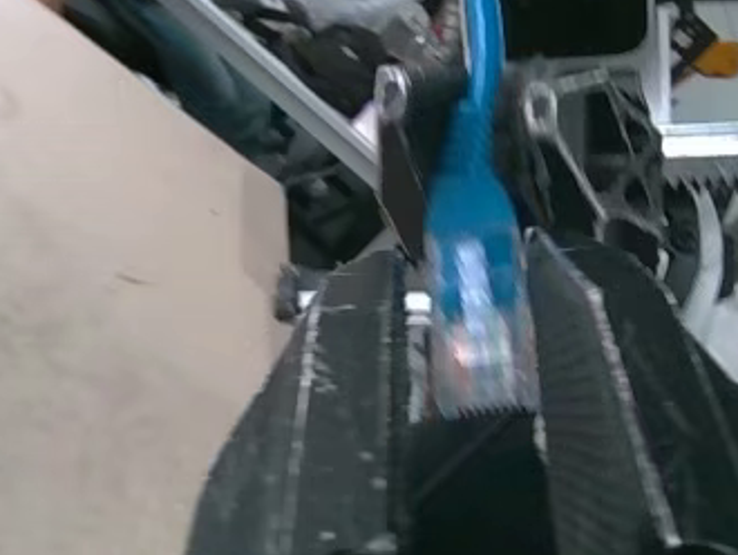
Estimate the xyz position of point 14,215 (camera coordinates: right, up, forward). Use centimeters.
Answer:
(-15.5, 2.7, 38.8)

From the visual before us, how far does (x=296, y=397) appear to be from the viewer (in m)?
0.072

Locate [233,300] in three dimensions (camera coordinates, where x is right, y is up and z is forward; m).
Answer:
(-0.074, -0.012, 0.491)

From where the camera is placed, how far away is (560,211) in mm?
147

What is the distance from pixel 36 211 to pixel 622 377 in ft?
1.245

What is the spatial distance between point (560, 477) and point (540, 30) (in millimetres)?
124

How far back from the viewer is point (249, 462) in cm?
6.9

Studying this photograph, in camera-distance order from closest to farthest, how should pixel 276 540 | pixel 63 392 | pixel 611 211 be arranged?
pixel 276 540
pixel 611 211
pixel 63 392

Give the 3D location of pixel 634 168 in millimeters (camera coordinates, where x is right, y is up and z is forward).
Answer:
(49, 20, 162)

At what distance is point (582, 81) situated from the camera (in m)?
0.170

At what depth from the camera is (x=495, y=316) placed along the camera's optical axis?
0.330 ft

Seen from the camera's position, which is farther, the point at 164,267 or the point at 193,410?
the point at 164,267

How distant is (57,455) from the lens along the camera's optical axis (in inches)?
11.76

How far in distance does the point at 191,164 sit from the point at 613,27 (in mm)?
471

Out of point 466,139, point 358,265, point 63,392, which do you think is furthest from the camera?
point 63,392

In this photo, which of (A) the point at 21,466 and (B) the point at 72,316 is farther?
(B) the point at 72,316

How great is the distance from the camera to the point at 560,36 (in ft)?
0.586

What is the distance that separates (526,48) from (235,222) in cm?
42.4

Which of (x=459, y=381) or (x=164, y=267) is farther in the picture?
(x=164, y=267)

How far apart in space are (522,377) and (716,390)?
32 millimetres

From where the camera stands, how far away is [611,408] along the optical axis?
0.068 meters

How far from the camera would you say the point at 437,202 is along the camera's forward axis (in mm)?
112
